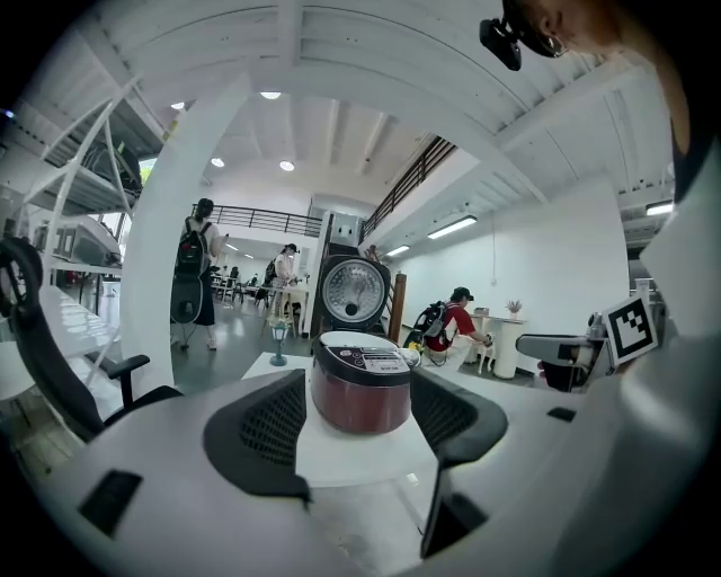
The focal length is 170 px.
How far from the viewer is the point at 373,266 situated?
0.625m

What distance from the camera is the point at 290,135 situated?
13.131 feet

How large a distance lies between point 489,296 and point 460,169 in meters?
1.945

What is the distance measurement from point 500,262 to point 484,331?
3.701ft

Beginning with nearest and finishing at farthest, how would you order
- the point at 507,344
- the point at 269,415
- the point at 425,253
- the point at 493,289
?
the point at 269,415 → the point at 507,344 → the point at 493,289 → the point at 425,253

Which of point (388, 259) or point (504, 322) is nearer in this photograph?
point (504, 322)

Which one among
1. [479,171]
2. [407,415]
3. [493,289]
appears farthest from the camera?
[493,289]

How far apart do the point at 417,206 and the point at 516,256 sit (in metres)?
1.741

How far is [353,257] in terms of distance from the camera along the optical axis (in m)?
0.601

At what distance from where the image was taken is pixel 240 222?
16.648 ft

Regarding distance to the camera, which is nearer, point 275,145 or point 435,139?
point 435,139

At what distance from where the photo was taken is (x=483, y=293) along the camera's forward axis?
8.120ft

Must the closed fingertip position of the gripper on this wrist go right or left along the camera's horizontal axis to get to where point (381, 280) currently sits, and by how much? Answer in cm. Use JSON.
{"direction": "right", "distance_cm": 6.9}

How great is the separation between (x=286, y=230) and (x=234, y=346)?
15.713 ft

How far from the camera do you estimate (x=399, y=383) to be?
11.10 inches

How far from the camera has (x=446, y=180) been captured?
6.269 feet

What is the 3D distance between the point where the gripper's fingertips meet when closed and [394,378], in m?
0.208

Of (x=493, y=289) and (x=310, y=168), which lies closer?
(x=493, y=289)

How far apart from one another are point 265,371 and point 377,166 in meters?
6.744

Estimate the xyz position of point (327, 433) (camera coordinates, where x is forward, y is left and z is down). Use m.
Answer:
(0.304, 0.075, 0.327)

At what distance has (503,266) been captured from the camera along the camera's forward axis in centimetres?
218.2

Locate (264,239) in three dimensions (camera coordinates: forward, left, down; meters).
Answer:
(5.330, 3.369, -1.627)

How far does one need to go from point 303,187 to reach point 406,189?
409.5 centimetres

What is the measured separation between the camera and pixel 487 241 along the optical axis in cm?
250.6

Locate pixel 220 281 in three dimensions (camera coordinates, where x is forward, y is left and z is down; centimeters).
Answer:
(399.1, 397.6, -14.1)

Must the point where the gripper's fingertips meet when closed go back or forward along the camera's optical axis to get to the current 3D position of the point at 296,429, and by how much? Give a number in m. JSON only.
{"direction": "back", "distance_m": 0.038}

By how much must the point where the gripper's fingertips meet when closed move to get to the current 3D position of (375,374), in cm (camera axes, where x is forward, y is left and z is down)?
(16.2, -1.7, 9.9)
